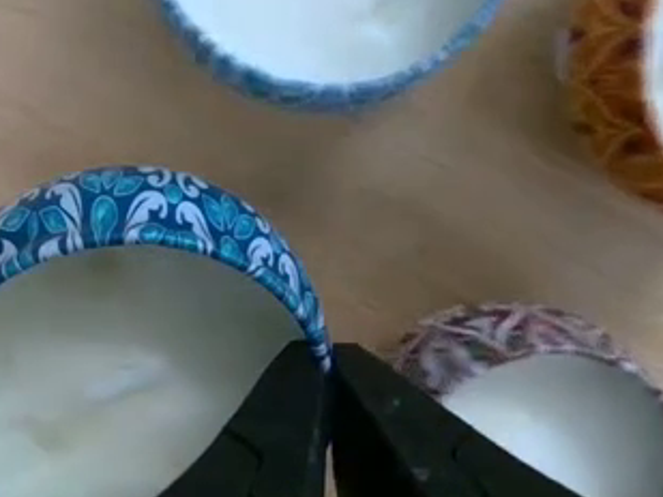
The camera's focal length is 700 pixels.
Q1. is point (24, 433) further away than 2in from cam
Reply YES or NO.
A1. YES

Q2. How far off is point (159, 129) from point (307, 144) in inches?
A2. 1.2

Q3. Okay, point (269, 279) versus point (307, 144): which one's closer to the camera?
A3. point (269, 279)

Q4. How far away from the viewer does point (159, 129) sit in inches?
A4. 5.3

Q5. If I'm looking through this camera, how far away is point (18, 37) in inches?
A5. 5.0

Q6. Let me check the distance from point (24, 433) to point (269, 279). Report lengths in inches.
A6. 1.7

Q7. What distance separates point (13, 61) from the camera in inches?
A7. 5.0

Q8. So how far away from us is point (655, 33) in this picture in inches?
A8. 4.5

